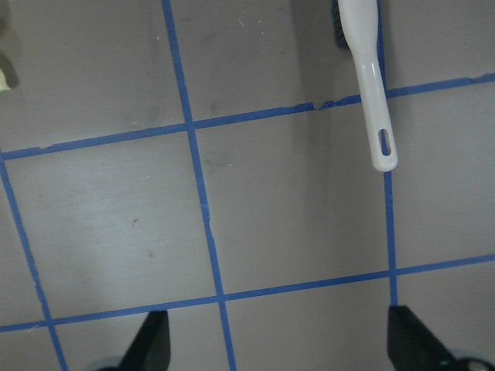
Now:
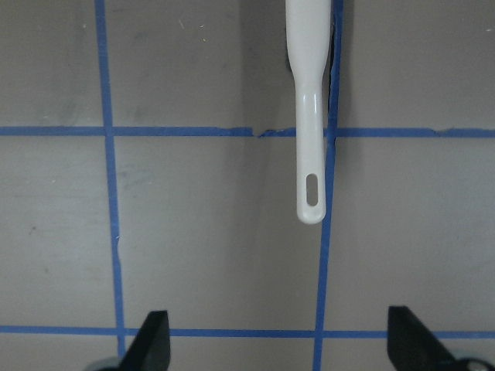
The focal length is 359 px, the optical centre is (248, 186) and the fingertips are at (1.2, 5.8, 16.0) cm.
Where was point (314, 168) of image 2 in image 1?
[383, 124]
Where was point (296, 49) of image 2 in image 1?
[351, 25]
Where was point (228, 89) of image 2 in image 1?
[288, 72]
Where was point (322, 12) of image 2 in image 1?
out of view
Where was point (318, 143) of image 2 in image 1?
[382, 103]
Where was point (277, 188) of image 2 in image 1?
[341, 150]
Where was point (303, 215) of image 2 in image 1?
[380, 164]
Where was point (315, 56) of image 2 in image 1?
[369, 27]
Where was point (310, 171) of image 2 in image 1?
[380, 127]
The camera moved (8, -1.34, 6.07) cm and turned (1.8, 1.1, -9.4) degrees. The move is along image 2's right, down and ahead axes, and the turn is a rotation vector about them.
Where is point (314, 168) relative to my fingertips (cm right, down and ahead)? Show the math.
In image 1: (383, 124)
Lens distortion: small
With the camera's turn undone = (383, 124) rotated by (-1.8, -1.1, 9.4) degrees = (382, 158)
Shift in x = 382 − 314 = 68 px
Pixels from centre = 382 − 248 = 134 px
Depth = (focal length × move right − pixels from centre × move ahead) / shift = (359 × 8 − 134 × 6.07) / 68 = (2872 − 813.38) / 68 = 2058.62 / 68 = 30.3 cm
Right of the camera = (x − centre x) × depth / focal length = (314 − 248) × 30.3 / 359 = 5.6 cm
Down from the camera = (y − centre y) × depth / focal length = (168 − 186) × 30.3 / 359 = -1.5 cm
Offset = (right, down, depth) − fingertips = (5.6, -1.5, 30.3) − (1.2, 5.8, 16.0) = (4.4, -7.3, 14.3) cm
Between the fingers? no
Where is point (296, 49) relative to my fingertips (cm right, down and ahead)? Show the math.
In image 1: (351, 25)
Lens distortion: small
With the camera's turn undone = (351, 25) rotated by (-1.8, -1.1, 9.4) degrees = (366, 57)
Shift in x = 366 − 296 = 70 px
Pixels from centre = 366 − 248 = 118 px
Depth = (focal length × move right − pixels from centre × move ahead) / shift = (359 × 8 − 118 × 6.07) / 70 = (2872 − 716.26) / 70 = 2155.74 / 70 = 30.8 cm
Right of the camera = (x − centre x) × depth / focal length = (296 − 248) × 30.8 / 359 = 4.1 cm
Down from the camera = (y − centre y) × depth / focal length = (49 − 186) × 30.8 / 359 = -11.8 cm
Offset = (right, down, depth) − fingertips = (4.1, -11.8, 30.8) − (1.2, 5.8, 16.0) = (2.9, -17.6, 14.8) cm
Between the fingers? no
